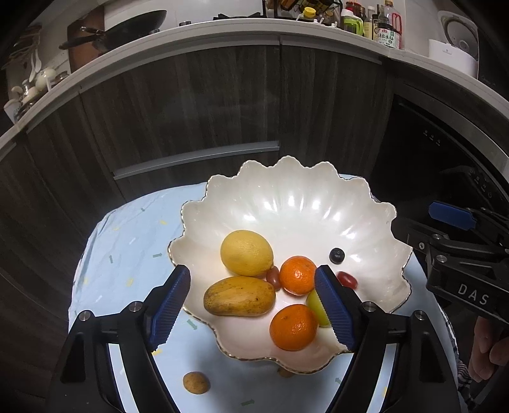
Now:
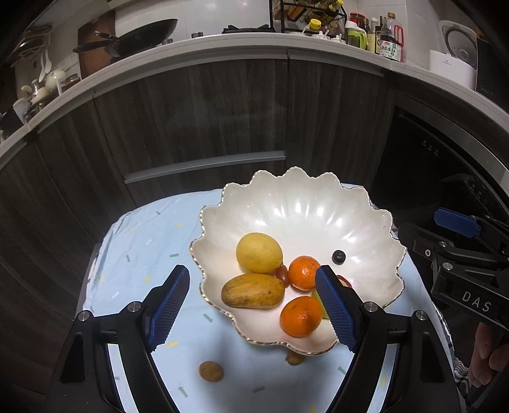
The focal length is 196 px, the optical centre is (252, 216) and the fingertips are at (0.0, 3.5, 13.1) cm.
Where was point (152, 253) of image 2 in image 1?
[135, 253]
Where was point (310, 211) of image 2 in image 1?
[305, 204]
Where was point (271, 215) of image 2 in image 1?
[262, 210]
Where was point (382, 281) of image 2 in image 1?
[385, 282]
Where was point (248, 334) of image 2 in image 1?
[231, 348]
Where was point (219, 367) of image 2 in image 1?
[205, 379]
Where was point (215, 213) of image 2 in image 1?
[197, 209]
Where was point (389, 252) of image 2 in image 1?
[393, 250]
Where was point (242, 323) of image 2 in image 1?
[224, 335]
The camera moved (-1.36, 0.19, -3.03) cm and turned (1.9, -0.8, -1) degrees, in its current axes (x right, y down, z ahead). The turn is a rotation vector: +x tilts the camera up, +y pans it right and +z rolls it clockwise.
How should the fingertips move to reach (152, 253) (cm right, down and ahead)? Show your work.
In image 1: (135, 253)
Lens distortion: too large to triangulate
Depth ~ 29.6 cm
Right of the camera ~ -16.8 cm
Down from the camera ~ 6.2 cm
Offset = (right, down, depth) - fingertips = (-16.8, 6.2, 29.6) - (0.0, 3.5, 13.1) = (-16.8, 2.7, 16.5) cm
If I closed now, would that point be between the fingertips? no
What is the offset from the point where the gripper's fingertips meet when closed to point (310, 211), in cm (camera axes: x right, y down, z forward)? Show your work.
In image 1: (305, 204)
Lens distortion: small
With the camera's turn undone = (305, 204) rotated by (-1.9, 0.8, 1) degrees = (308, 211)
Disparity in x = 308 - 310 = -2 px, too small to triangulate
Depth ~ 33.0 cm
Right of the camera ~ 10.1 cm
Down from the camera ~ -0.9 cm
Offset = (right, down, depth) - fingertips = (10.1, -0.9, 33.0) - (0.0, 3.5, 13.1) = (10.1, -4.4, 19.9) cm
If I closed now, would that point be between the fingertips? no
